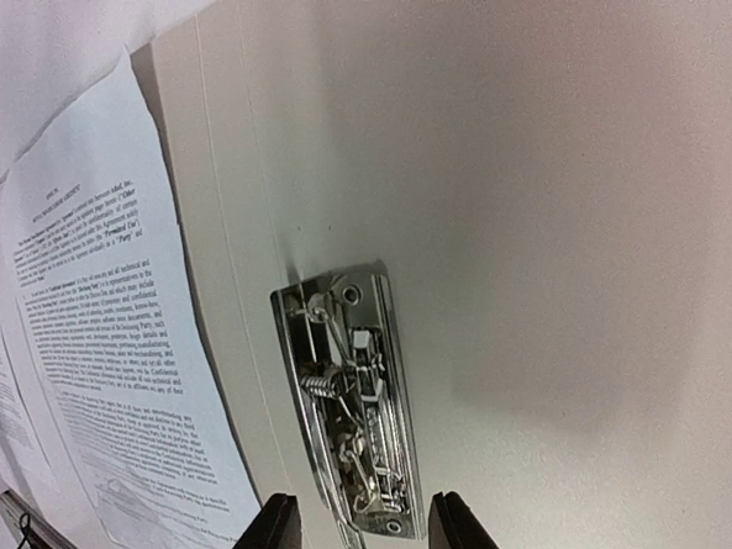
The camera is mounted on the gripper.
Could you say whether the sheet at pixel (x=94, y=265) or the metal clip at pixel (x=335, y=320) is closer to the end effector tips? Format: JSON
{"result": "metal clip"}
